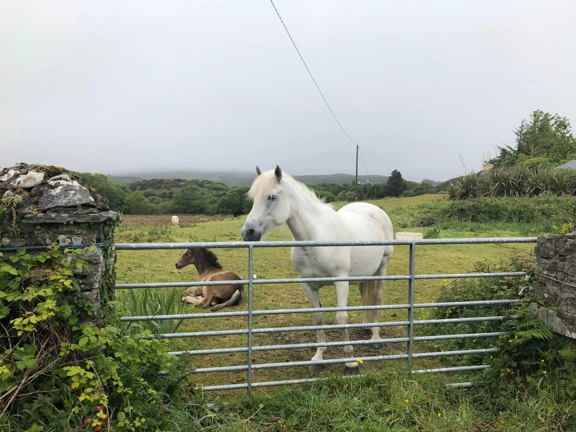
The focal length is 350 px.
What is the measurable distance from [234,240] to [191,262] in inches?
263

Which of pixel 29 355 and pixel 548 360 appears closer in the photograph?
pixel 29 355

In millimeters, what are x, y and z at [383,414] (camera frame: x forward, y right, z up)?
(2760, 761, -1579)

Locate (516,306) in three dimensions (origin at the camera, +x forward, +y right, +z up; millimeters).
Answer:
(3600, 2369, -934)

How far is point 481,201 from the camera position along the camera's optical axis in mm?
17766

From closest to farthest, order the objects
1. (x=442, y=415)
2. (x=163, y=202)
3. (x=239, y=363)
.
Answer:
(x=442, y=415), (x=239, y=363), (x=163, y=202)

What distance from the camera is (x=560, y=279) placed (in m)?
3.25

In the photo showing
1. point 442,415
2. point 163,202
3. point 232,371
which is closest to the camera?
point 442,415

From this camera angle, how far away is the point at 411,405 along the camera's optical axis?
284cm

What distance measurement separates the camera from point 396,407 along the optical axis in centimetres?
281

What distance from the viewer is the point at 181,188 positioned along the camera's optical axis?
1674 inches

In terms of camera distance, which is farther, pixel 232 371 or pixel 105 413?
pixel 232 371

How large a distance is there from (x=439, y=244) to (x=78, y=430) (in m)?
2.98

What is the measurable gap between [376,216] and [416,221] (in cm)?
1481

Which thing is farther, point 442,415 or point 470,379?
point 470,379

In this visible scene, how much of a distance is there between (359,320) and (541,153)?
52144mm

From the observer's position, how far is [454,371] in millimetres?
3486

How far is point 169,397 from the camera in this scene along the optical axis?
8.73ft

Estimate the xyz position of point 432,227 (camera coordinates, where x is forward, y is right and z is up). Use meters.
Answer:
(15.38, 6.41, -0.52)

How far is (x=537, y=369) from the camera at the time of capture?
3176 mm

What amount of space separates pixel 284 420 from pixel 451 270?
7.64 metres

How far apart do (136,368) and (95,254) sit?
2.72ft

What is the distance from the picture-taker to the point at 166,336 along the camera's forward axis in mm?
2719
